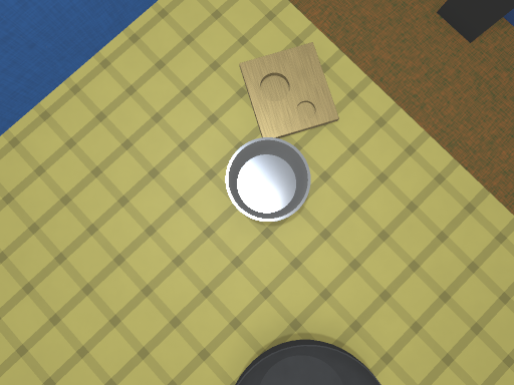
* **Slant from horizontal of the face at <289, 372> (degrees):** 0
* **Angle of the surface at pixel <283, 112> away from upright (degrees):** 90
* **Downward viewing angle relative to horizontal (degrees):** 85
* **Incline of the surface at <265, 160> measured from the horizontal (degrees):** 0
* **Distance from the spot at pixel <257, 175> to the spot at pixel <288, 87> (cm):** 13.6
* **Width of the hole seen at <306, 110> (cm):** 2.7
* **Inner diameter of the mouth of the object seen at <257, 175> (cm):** 9.6
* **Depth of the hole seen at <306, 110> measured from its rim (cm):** 0.4
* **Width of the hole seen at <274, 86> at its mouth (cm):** 4.2
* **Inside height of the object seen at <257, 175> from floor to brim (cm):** 4.4
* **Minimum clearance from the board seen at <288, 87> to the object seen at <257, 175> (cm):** 1.1
